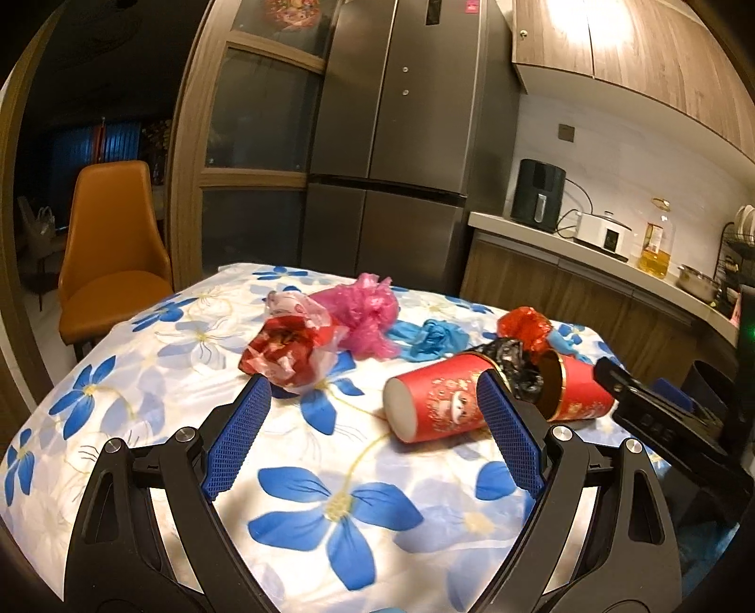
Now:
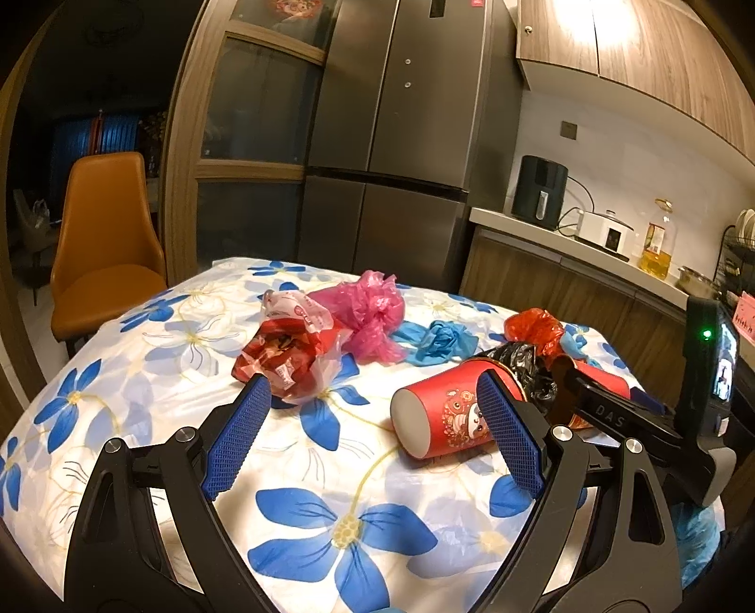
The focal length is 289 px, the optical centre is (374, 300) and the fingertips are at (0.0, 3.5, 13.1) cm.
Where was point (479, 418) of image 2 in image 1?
[462, 404]
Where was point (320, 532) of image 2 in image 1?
[315, 506]
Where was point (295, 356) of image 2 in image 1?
[296, 349]
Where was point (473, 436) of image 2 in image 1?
[457, 422]
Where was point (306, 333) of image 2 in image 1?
[306, 329]
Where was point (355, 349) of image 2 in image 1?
[352, 345]
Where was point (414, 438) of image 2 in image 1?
[403, 424]
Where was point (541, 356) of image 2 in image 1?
[528, 351]
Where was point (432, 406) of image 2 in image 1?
[419, 393]
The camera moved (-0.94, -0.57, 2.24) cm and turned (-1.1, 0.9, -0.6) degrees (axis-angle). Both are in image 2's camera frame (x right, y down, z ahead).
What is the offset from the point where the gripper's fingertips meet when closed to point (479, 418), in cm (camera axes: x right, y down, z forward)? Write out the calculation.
Same point in image 1: (462, 404)
Lens distortion: too large to triangulate
Estimated depth: about 16.8 cm
Right of the camera: about 6.8 cm
Down from the camera: about 7.7 cm
Offset = (right, down, depth) - fingertips = (6.8, 7.7, 16.8) - (0.0, 3.5, 13.1) = (6.8, 4.2, 3.7) cm
Is that point where the fingertips would close? no
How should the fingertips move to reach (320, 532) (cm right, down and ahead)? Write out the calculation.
Same point in image 1: (315, 506)
Lens distortion: too large to triangulate
Estimated depth: about 11.5 cm
Right of the camera: about -2.9 cm
Down from the camera: about 12.4 cm
Offset = (right, down, depth) - fingertips = (-2.9, 12.4, 11.5) - (0.0, 3.5, 13.1) = (-2.9, 8.9, -1.6) cm
Is that point where the fingertips would close? no
